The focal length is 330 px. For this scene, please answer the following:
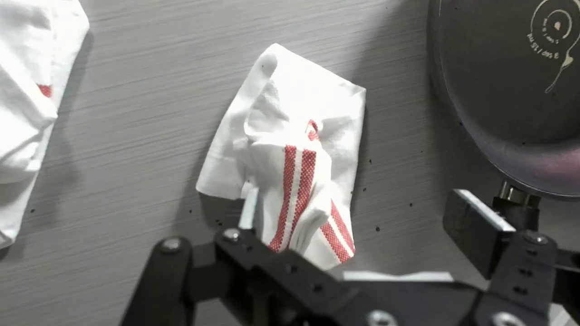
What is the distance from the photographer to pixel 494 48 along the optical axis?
0.314 meters

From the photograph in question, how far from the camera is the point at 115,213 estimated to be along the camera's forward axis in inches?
11.90

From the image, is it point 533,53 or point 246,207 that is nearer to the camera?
point 246,207

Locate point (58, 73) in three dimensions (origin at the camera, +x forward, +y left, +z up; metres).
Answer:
(0.263, 0.183, 0.071)

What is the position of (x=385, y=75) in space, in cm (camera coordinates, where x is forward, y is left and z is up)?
(30.8, -8.9, 8.2)

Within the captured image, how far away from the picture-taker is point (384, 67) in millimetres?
307

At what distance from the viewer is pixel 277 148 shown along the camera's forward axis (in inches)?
9.22

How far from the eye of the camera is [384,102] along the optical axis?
0.313 m

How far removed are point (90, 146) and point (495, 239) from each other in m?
0.302

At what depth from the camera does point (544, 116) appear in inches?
13.12

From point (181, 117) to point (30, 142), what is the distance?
0.371 feet

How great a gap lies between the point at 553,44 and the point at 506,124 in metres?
0.087

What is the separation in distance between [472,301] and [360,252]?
0.841ft

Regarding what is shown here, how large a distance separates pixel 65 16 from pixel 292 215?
231 mm

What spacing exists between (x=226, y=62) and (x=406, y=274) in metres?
0.278

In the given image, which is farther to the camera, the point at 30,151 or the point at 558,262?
the point at 30,151

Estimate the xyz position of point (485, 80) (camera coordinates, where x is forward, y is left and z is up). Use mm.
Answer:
(319, -187, 80)

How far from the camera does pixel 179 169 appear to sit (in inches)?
11.88

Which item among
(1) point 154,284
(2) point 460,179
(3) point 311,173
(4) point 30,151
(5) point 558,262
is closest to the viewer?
(1) point 154,284

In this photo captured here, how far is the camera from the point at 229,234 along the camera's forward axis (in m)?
0.112

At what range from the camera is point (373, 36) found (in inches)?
11.83

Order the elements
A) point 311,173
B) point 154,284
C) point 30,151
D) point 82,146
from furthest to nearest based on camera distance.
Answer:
point 82,146 > point 30,151 > point 311,173 > point 154,284

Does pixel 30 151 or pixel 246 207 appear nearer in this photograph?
pixel 246 207
